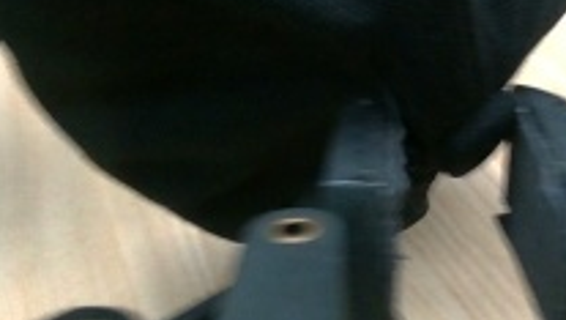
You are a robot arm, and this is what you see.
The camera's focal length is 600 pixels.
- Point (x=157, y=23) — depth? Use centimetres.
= 9.1
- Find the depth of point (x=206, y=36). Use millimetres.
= 92
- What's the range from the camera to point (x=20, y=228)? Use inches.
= 10.3
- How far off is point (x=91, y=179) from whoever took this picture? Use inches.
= 10.9
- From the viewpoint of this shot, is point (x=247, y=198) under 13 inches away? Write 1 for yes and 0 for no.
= 1
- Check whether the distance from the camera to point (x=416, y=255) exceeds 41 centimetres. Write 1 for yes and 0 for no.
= 0
